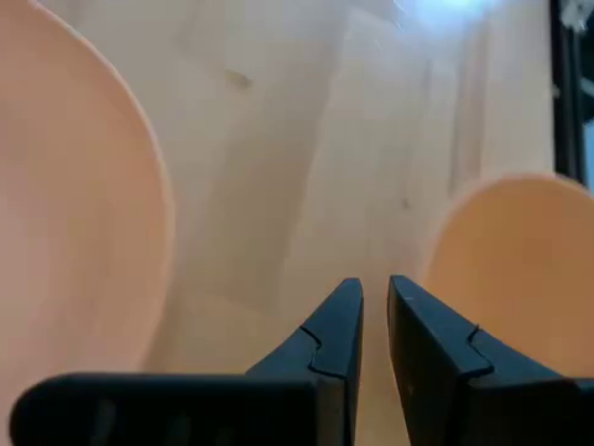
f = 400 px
Give me the depth of the bowl at (547, 285). Reply in plain English. -> Close to 8.8 inches.
On which side, left or right, of the fingers is the plate at (40, 223)? Reply in plain English. -> For the plate at (40, 223), it's left.
Looking at this frame, should the TCP go left to align with the bowl at (547, 285)? True or false? -> False
How far ahead of your fingertips is the plate at (40, 223), counting only the way the gripper faces? Reply in plain English. -> Something like 2.5 inches.
